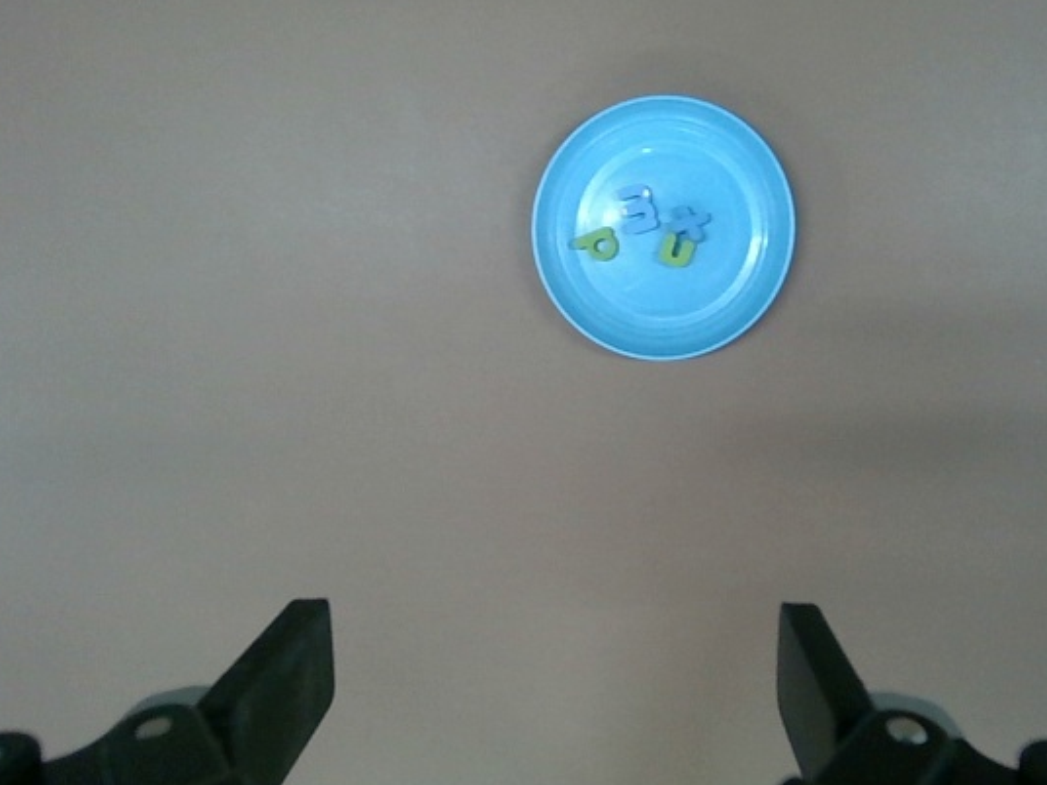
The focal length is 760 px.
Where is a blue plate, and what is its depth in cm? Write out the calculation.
Position in the image: (733, 301)
Opposite edges: (664, 96), (664, 360)
Apparent span = 360 - 96 = 264 px
Physical span ≈ 20.1 cm
Depth = focal length · physical span / apparent span = 760 · 20.1 / 264 = 57.9 cm
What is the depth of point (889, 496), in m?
0.617
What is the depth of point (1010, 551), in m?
0.617
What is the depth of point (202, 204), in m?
0.627
